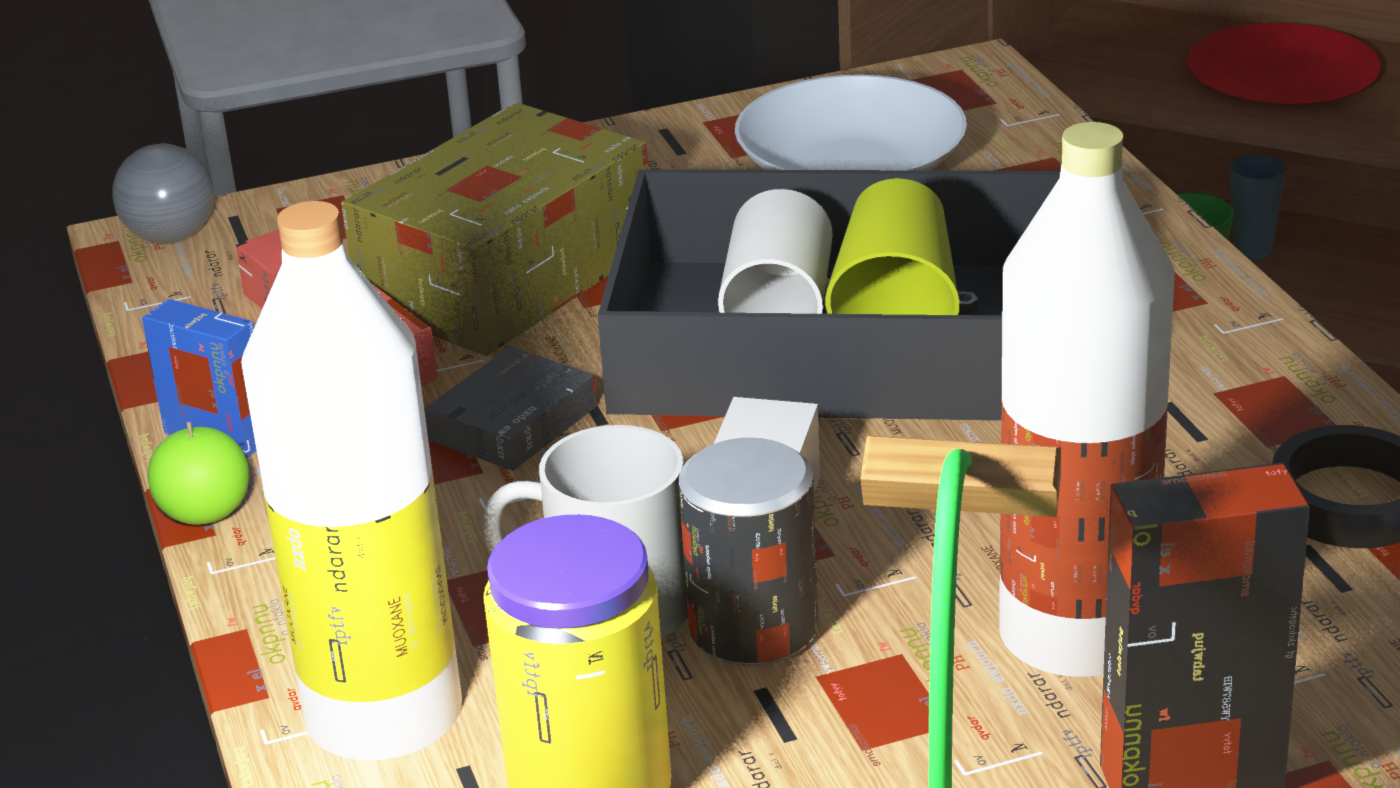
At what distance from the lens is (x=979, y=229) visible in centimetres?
179.5

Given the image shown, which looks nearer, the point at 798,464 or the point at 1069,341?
the point at 1069,341

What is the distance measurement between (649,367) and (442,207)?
0.20 meters

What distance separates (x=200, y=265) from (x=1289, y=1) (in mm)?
1631

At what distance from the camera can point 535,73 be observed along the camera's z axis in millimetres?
4255

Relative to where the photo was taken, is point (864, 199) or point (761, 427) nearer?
point (761, 427)

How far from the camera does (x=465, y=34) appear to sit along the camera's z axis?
10.773 feet

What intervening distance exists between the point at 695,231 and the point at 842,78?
252 millimetres

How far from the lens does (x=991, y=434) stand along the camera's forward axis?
1.63 metres

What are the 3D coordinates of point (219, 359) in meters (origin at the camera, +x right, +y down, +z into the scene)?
(-0.302, -0.022, 1.620)

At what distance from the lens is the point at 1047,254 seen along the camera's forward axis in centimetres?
130.8

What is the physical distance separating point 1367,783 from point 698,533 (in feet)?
1.23

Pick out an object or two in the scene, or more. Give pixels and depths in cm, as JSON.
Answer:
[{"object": "bottle", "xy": [1080, 394], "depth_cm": 132.6}, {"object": "jar", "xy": [577, 656], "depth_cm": 126.3}]

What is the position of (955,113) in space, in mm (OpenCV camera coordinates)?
(193, -212, 1947)

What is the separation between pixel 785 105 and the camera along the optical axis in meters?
1.99

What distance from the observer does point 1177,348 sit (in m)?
1.71

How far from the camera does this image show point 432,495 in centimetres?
135.1

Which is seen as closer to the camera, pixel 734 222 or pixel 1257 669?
pixel 1257 669
